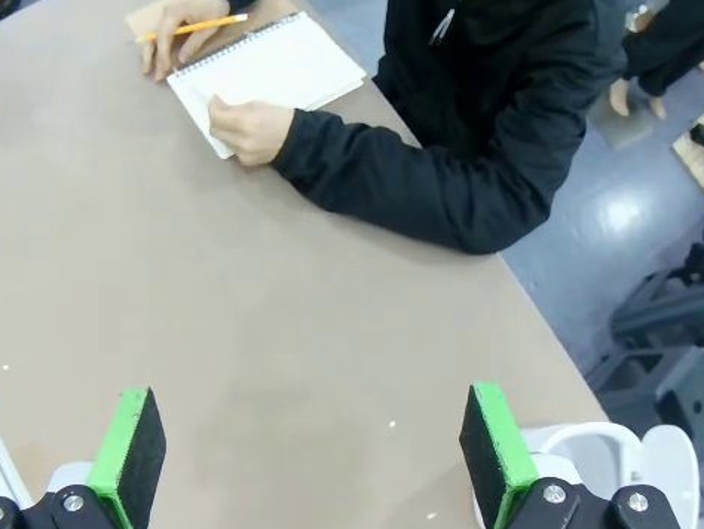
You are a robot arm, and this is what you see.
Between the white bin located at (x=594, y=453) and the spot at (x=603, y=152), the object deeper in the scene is the spot at (x=603, y=152).
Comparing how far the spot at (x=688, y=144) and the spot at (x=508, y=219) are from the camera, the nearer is the spot at (x=508, y=219).
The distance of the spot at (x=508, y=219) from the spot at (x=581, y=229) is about 130 centimetres.
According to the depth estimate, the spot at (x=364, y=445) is 54 centimetres from the camera.
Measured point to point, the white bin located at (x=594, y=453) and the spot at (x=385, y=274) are 30 centimetres apart.
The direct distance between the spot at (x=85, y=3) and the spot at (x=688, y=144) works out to 220 centimetres.
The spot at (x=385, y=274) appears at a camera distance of 60 centimetres.
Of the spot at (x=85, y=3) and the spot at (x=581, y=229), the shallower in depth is the spot at (x=85, y=3).
